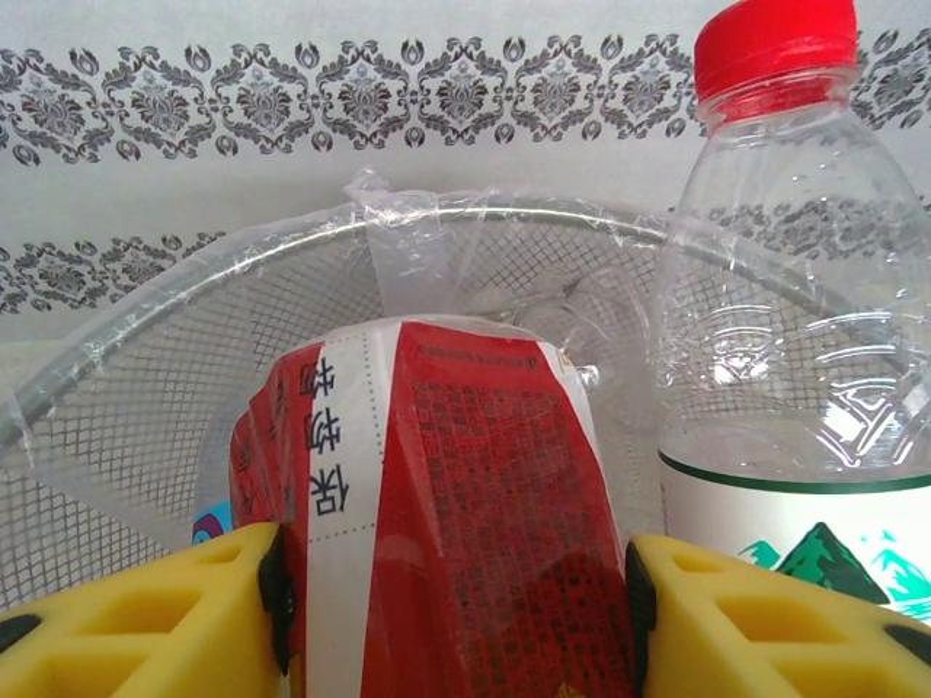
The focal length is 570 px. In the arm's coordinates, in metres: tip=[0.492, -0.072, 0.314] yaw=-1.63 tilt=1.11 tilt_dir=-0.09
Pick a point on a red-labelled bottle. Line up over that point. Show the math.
Red-labelled bottle: pixel (466, 495)
Where the gripper would land: (460, 562)
Error right in the picture ≈ 0.000 m
Error up in the picture ≈ 0.005 m
Picture right, in the arm's axes = (cos(yaw), sin(yaw)) = (cos(-1.63), sin(-1.63)) = (-0.059, -0.998)
Picture up, in the arm's axes = (-sin(yaw), cos(yaw)) = (0.998, -0.059)
Move = error right × picture right + error up × picture up = 0.000 × (-0.059, -0.998) + 0.005 × (0.998, -0.059) = (0.005, 0.000) m
Target = tip + move = (0.492, -0.072) + (0.005, 0.000) = (0.497, -0.072) m
Distance to move = √(0.005² + 0.000²) = 0.005 m
Lined up before the move (within 0.02 m)? 0.005 < 0.02, so yes
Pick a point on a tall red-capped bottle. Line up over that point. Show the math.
Tall red-capped bottle: pixel (786, 364)
Where the gripper would land: (460, 562)
Error right in the picture ≈ 0.066 m
Error up in the picture ≈ 0.039 m
Picture right, in the arm's axes = (cos(yaw), sin(yaw)) = (cos(-1.63), sin(-1.63)) = (-0.059, -0.998)
Picture up, in the arm's axes = (-sin(yaw), cos(yaw)) = (0.998, -0.059)
Move = error right × picture right + error up × picture up = 0.066 × (-0.059, -0.998) + 0.039 × (0.998, -0.059) = (0.035, -0.068) m
Target = tip + move = (0.492, -0.072) + (0.035, -0.068) = (0.527, -0.140) m
Distance to move = √(0.035² + (-0.068)²) = 0.076 m
Lined up before the move (within 0.02 m)? 0.076 ≥ 0.02, so no
